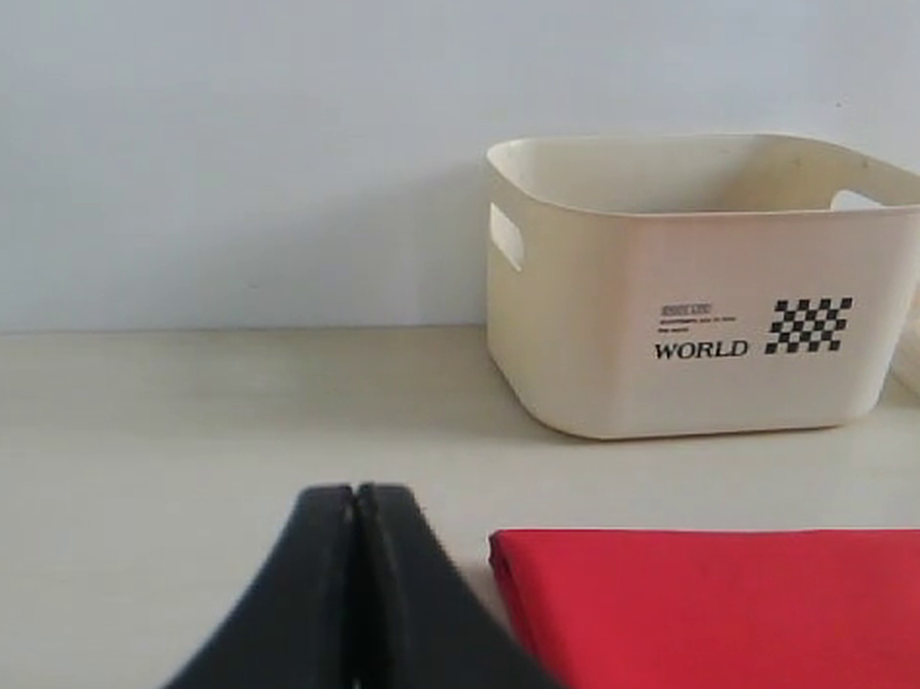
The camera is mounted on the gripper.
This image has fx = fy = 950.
- How far do I shift left or right to line up with the cream bin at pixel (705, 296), in cm? Reply in plain English.
- Looks like 19.3 cm to the right.
